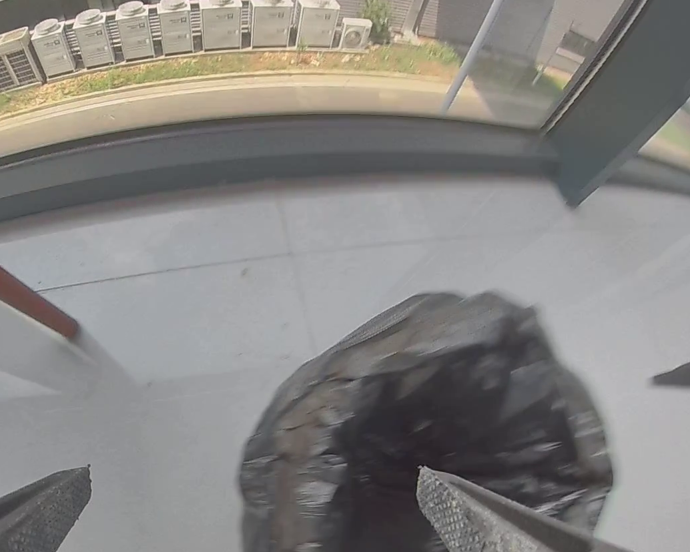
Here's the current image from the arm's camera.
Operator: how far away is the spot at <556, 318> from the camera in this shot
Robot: 60.4 cm
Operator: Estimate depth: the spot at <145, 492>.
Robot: 30.2 cm
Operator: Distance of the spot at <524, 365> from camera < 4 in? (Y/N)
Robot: N
